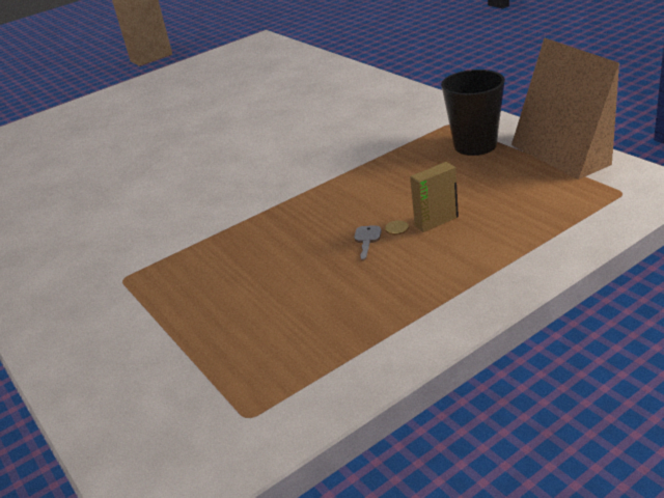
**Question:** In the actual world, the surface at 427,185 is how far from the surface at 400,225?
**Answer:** roughly 6 cm

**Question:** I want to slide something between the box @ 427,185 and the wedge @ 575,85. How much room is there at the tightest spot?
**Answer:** roughly 13 cm

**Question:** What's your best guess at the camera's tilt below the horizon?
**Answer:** roughly 34 degrees

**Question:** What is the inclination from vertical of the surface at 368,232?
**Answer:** roughly 90 degrees

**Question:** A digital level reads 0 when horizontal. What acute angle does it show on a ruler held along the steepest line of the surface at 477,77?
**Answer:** roughly 82 degrees

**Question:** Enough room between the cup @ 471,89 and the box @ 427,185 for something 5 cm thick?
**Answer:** yes

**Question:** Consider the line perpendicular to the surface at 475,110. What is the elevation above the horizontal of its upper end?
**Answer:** roughly 8 degrees

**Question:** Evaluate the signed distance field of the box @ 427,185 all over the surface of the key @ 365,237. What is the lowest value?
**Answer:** roughly 3 cm

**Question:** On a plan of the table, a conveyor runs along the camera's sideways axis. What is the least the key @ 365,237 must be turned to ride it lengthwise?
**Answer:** roughly 81 degrees

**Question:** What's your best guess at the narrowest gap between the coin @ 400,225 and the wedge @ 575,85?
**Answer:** roughly 18 cm

